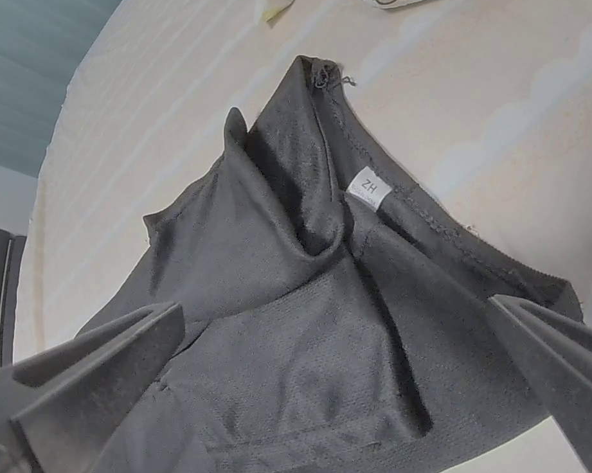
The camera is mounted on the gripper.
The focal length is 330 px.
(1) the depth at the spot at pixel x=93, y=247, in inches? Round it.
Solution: ~17 inches
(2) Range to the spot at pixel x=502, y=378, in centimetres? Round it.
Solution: ~11 centimetres
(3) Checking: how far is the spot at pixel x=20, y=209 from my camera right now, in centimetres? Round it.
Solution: ~196 centimetres
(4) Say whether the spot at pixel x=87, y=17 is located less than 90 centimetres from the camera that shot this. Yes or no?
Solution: no
